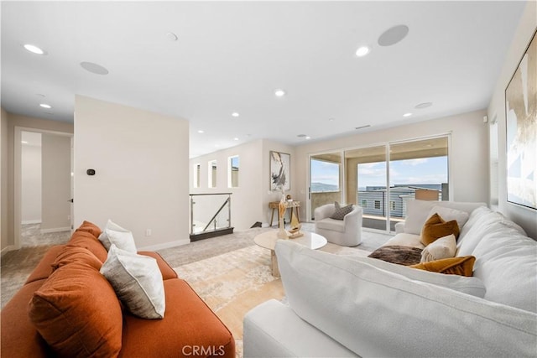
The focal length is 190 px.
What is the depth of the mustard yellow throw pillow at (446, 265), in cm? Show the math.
Edges: (409, 266), (473, 266)
True size ≈ 29.7 cm
Size in pixels = 473 - 409 = 64 px
Depth = focal length · true size / size in pixels = 190 · 29.7 / 64 = 88.2 cm
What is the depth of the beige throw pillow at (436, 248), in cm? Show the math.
Edges: (421, 252), (456, 245)
True size ≈ 26.2 cm
Size in pixels = √((456 - 421)² + (252 - 245)²) = 36 px
Depth = focal length · true size / size in pixels = 190 · 26.2 / 36 = 138.3 cm
